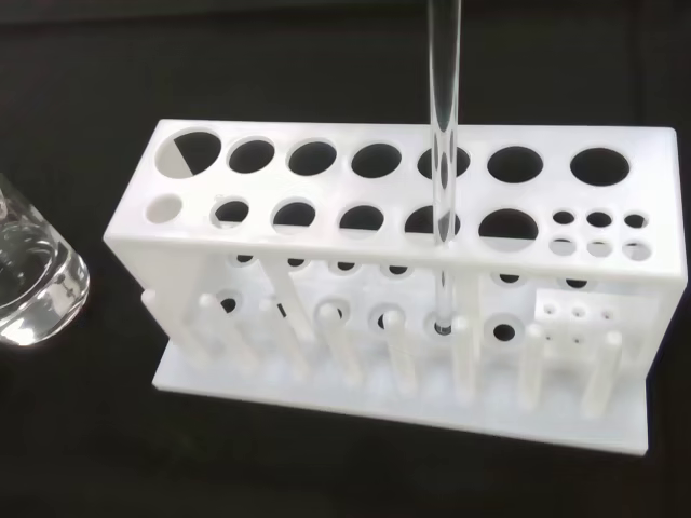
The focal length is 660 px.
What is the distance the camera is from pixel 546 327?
0.299 m

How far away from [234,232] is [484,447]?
14.3 centimetres

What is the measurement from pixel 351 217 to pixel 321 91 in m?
0.196

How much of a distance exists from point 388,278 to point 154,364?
5.09 inches

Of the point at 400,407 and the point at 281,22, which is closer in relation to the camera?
the point at 400,407

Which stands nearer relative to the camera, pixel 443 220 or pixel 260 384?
pixel 443 220

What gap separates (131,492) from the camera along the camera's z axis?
30.8cm

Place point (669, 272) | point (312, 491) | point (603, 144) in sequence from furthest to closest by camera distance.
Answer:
point (312, 491)
point (603, 144)
point (669, 272)

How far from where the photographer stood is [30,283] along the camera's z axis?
1.136ft

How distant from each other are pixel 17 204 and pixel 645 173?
0.919 feet

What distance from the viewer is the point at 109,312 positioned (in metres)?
0.370

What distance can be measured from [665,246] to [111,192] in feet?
1.072

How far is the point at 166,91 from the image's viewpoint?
1.550ft

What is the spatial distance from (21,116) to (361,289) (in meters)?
0.308

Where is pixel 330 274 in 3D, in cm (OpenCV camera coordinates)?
(-0.9, 0.8, 35.0)

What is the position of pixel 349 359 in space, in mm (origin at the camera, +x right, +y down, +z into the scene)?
(0, 45, 294)

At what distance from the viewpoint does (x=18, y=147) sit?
0.465 meters

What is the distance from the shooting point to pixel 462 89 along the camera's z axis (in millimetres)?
422

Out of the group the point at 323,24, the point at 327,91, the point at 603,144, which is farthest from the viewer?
the point at 323,24

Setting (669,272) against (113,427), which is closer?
(669,272)

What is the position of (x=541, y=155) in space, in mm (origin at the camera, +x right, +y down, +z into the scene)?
(77, -41, 265)

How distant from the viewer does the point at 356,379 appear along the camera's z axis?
0.309 m

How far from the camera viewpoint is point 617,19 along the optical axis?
0.433m
